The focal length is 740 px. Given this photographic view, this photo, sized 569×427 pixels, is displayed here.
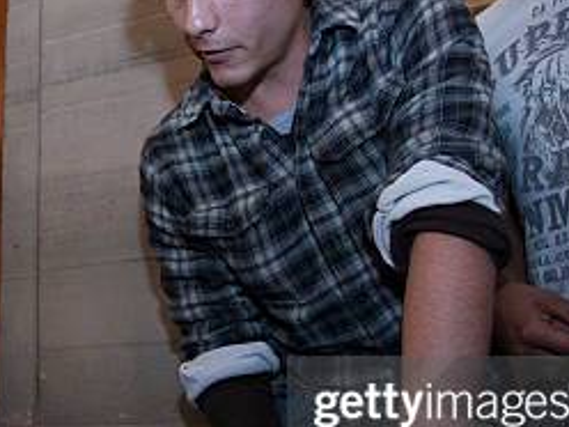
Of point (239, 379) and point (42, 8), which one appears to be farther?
point (42, 8)

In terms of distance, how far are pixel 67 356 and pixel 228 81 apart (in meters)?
1.17

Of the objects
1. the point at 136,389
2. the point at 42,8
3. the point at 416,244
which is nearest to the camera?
the point at 416,244

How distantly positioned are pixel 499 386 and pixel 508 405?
0.05m

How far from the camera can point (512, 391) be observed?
120cm

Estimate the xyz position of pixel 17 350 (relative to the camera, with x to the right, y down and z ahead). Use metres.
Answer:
(-0.83, 0.42, 2.16)

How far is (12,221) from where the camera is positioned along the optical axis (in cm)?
226

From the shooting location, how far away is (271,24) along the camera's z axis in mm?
1285

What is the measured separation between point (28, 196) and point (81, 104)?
338mm

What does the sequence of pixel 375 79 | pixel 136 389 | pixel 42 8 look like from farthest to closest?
pixel 42 8
pixel 136 389
pixel 375 79

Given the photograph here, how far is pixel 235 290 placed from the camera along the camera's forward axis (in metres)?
1.44

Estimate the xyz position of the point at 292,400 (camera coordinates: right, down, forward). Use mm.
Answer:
(11, 346, 1359)

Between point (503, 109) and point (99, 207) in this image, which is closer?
point (503, 109)

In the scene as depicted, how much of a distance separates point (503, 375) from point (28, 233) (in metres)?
1.56

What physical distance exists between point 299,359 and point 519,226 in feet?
1.55

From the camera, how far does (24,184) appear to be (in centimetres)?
228

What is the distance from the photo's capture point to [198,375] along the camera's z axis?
1352 millimetres

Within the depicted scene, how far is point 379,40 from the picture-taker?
4.20 feet

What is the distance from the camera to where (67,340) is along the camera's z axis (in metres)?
2.11

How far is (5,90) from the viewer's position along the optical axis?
2389 millimetres

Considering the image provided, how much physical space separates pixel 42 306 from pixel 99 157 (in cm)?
49

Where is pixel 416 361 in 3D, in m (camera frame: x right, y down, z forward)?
(0.16, 0.19, 0.98)

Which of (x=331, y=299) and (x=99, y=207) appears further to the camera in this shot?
(x=99, y=207)
